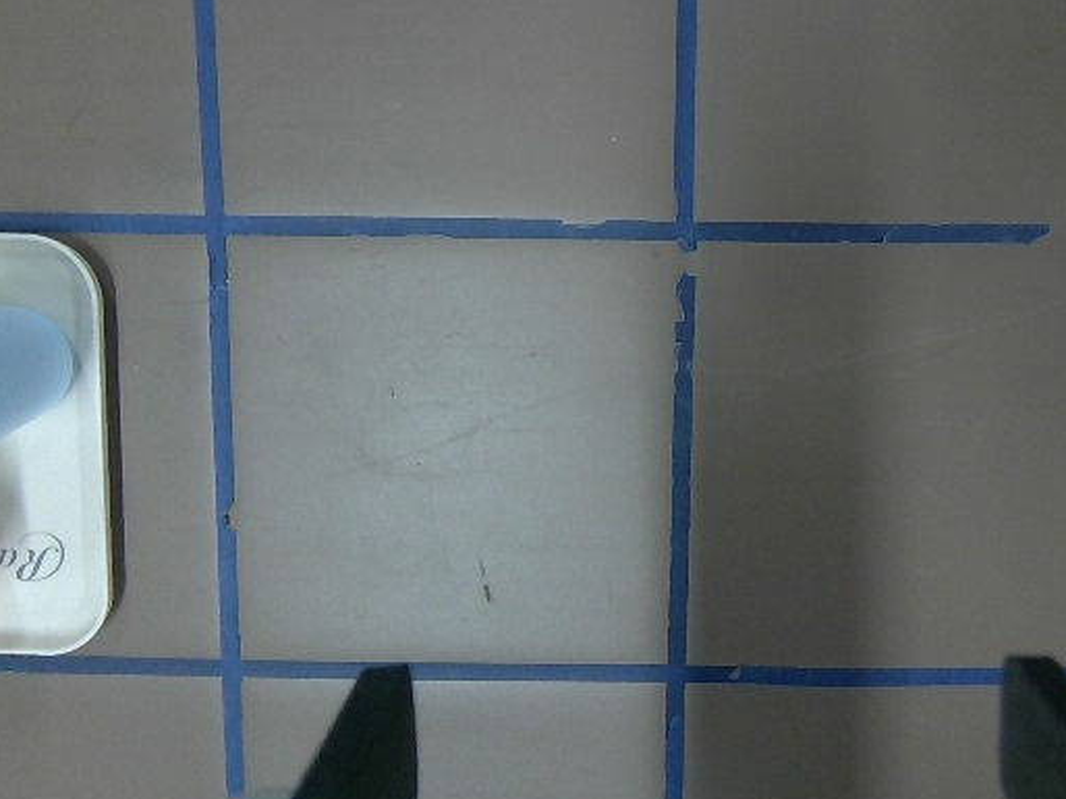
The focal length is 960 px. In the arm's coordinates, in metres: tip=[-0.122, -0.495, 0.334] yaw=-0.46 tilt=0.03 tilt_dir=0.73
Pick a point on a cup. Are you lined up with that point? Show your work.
Cup: at (15, 362)
Spot straight below the gripper: (650, 387)
Offset right in the image ≈ -0.291 m
Offset up in the image ≈ 0.026 m
Image right, in the arm's axes = (cos(yaw), sin(yaw)) = (cos(-0.46), sin(-0.46)) = (0.896, -0.444)
Image up, in the arm's axes = (-sin(yaw), cos(yaw)) = (0.444, 0.896)
Move = offset right × image right + offset up × image up = -0.291 × (0.896, -0.444) + 0.026 × (0.444, 0.896) = (-0.249, 0.152) m
Target = tip + move = (-0.122, -0.495) + (-0.249, 0.152) = (-0.371, -0.343) m
Length of the move = √((-0.249)² + 0.152²) = 0.292 m
Lined up (within 0.02 m)? 0.292 ≥ 0.02, so no
